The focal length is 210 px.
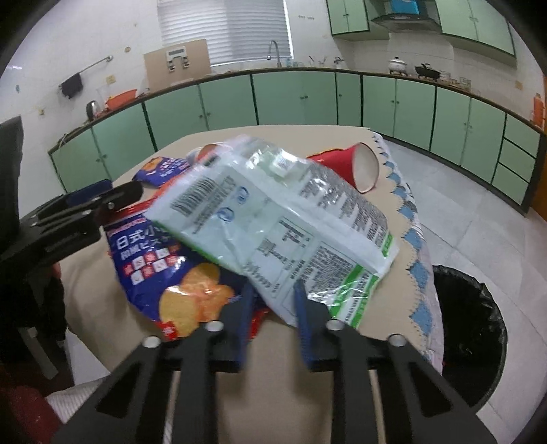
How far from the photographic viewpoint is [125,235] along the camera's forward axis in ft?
0.383

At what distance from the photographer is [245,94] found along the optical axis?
1.387 m

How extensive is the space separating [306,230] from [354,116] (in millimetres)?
2476

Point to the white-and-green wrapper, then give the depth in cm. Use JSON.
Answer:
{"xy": [274, 222], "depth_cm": 11.8}

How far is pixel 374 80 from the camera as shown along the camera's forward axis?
161.7 cm

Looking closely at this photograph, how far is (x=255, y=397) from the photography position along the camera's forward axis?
80 mm

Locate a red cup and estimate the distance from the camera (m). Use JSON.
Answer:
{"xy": [356, 167], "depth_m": 0.187}

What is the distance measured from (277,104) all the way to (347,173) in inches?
67.82

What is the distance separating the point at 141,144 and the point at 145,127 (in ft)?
0.443

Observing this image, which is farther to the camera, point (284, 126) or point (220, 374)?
point (284, 126)

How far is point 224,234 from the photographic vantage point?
0.114m

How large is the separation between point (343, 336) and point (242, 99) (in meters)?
1.746

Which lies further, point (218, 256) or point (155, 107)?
point (155, 107)

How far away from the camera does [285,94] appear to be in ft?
5.015

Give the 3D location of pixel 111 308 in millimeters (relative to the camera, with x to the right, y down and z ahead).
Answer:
(-133, 62, 125)

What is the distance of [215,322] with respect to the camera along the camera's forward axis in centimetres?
7.6

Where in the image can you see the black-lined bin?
[468,335]

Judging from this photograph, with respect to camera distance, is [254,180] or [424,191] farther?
[424,191]

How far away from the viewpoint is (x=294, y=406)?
0.074m

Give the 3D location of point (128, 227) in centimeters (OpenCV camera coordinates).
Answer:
(-10.1, -0.4, 12.1)
